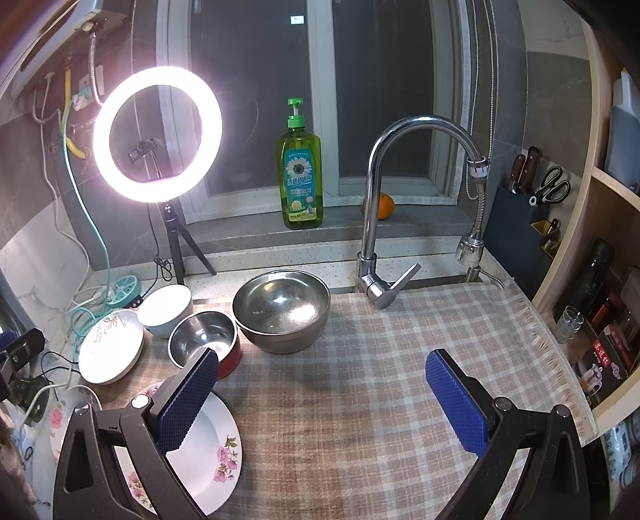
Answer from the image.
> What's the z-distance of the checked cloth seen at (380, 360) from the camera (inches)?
13.7
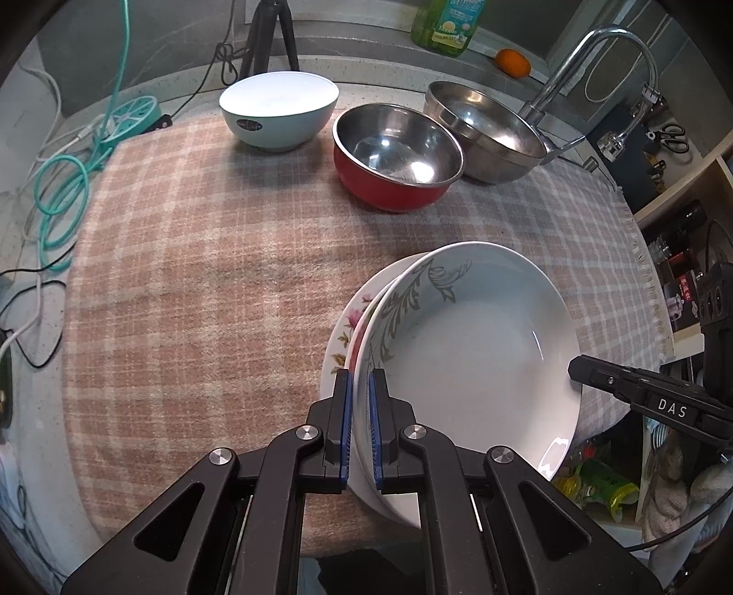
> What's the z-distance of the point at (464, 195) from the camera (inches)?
10.5
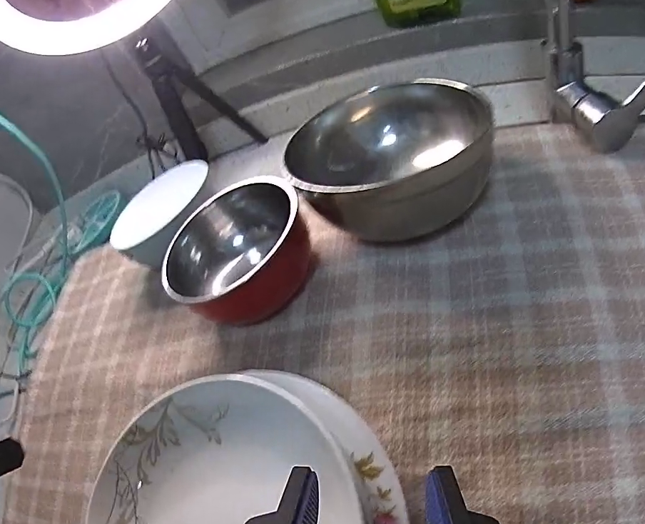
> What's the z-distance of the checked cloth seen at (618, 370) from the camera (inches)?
7.7
